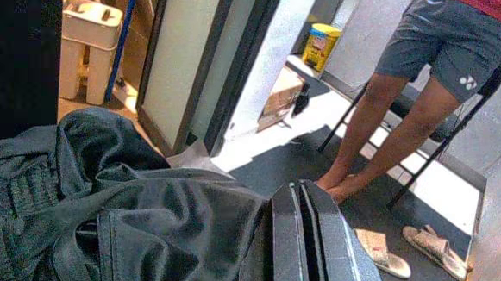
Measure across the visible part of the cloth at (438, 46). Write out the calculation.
Actual size ≈ 32.6 cm
Edges: (399, 26), (491, 74)
Size in the image = √((491 − 399)² + (74 − 26)²) = 104 px
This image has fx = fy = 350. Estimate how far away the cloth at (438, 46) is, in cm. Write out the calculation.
Depth = focal length × actual size ÷ size in the image = 350 × 32.6 ÷ 104 = 109.7 cm
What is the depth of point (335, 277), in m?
0.070
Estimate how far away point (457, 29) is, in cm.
104.4
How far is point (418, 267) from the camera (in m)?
1.278
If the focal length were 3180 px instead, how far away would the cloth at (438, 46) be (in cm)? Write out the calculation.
Depth = focal length × actual size ÷ size in the image = 3180 × 32.6 ÷ 104 = 996.8 cm
